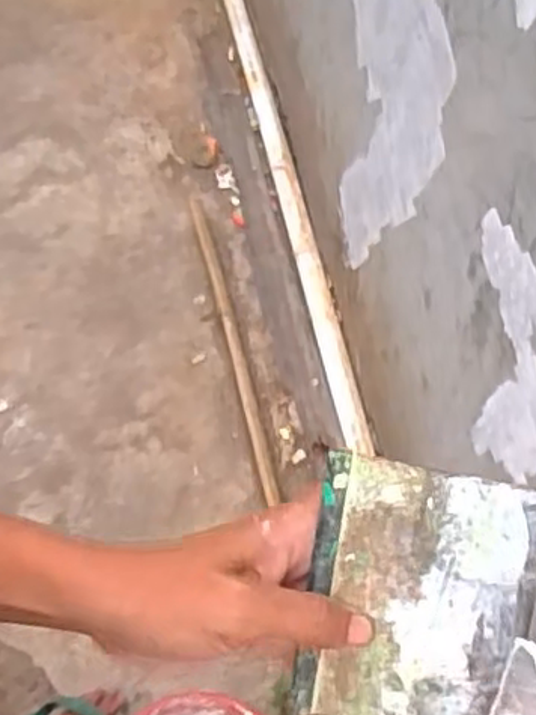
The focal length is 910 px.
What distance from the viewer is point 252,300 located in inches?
66.07

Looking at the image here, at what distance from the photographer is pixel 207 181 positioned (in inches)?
73.48

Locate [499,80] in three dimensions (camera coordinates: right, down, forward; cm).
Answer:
(22.0, -26.5, 83.4)

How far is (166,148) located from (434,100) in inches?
38.40

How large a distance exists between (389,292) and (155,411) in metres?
0.476

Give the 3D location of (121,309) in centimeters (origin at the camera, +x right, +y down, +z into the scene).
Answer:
(-27.2, -9.4, 173.6)

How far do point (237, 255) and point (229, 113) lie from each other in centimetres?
34.4

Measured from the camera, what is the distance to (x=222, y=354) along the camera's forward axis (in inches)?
65.00

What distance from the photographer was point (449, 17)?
922 mm

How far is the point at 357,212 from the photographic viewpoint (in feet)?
4.492

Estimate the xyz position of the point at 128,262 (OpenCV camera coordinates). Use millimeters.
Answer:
(-263, -184, 1758)

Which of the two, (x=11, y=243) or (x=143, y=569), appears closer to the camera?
(x=143, y=569)

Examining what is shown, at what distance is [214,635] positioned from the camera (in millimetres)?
354

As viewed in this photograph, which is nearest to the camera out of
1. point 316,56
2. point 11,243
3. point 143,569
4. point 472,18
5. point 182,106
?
point 143,569

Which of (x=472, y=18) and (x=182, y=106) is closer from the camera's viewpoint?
(x=472, y=18)

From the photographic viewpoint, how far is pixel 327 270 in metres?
1.636

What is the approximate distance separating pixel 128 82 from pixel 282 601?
5.911 feet

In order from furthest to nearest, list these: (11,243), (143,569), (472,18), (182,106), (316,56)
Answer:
(182,106)
(11,243)
(316,56)
(472,18)
(143,569)

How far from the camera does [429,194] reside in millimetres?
1053

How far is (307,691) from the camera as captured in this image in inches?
15.55

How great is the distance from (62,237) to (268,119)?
0.486 m

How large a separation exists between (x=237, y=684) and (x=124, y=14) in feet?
4.855

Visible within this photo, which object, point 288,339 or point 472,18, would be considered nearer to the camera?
point 472,18
